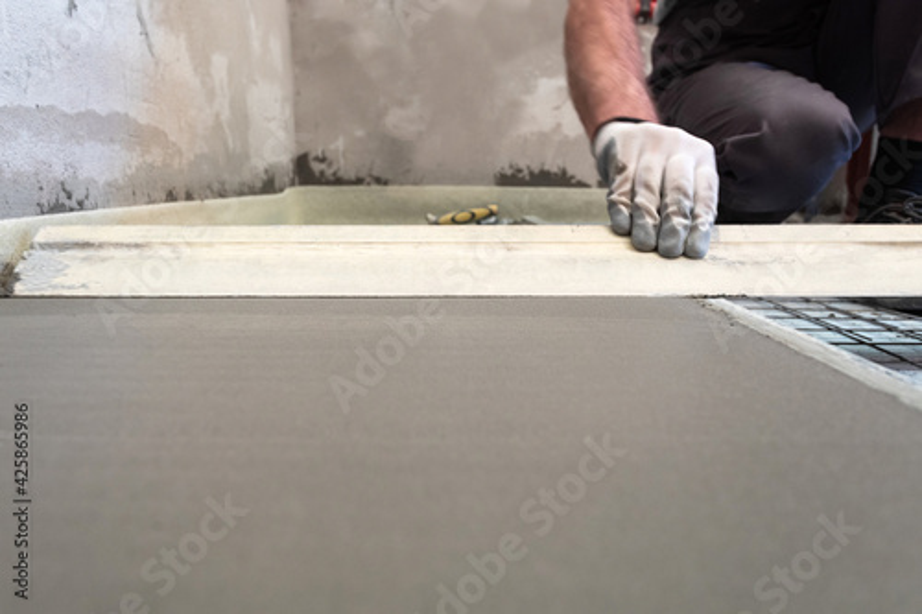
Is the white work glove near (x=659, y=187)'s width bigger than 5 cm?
yes
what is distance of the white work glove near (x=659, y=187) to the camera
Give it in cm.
67.2 cm
